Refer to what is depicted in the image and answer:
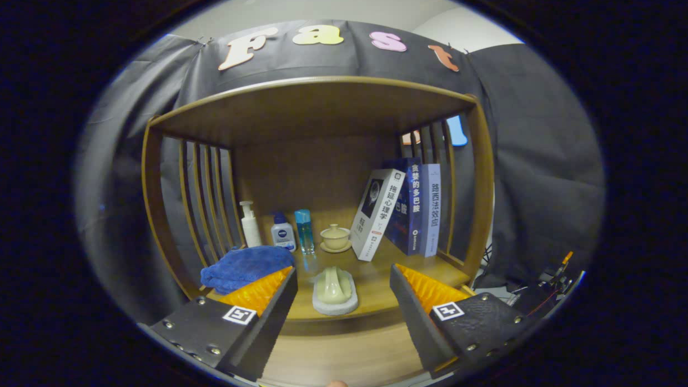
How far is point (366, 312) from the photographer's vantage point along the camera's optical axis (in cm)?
22.8

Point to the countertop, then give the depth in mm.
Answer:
(373, 276), 340 mm

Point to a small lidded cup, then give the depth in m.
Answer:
[335, 236], 0.449 m

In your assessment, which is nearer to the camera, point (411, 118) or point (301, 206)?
point (411, 118)

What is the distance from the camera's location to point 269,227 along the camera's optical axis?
1.729 feet

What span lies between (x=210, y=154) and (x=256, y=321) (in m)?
0.442

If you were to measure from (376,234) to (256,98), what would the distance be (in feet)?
1.245

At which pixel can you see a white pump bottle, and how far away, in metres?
[250,223], 0.443 metres

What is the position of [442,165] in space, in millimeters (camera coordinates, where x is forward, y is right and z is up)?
(357, 218, 72)

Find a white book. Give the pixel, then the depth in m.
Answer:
[377,212], 0.396 m

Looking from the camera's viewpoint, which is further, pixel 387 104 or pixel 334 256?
pixel 334 256

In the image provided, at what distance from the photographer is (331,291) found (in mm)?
241

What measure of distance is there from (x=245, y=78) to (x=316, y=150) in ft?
1.605

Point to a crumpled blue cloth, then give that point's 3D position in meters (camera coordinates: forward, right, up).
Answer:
(245,267), at (0.281, -0.189, -0.160)

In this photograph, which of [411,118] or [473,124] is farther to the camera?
[411,118]

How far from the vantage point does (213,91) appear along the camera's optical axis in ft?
1.550

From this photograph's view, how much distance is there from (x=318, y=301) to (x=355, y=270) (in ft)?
0.490

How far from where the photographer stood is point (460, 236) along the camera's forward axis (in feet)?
2.499

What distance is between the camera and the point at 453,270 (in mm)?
302

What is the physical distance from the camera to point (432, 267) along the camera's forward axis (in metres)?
0.336

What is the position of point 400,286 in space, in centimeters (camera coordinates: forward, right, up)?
(11.0, 4.1, -7.6)

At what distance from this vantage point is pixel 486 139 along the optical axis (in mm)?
218

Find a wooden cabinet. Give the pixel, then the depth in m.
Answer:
[479, 187], 0.249 m
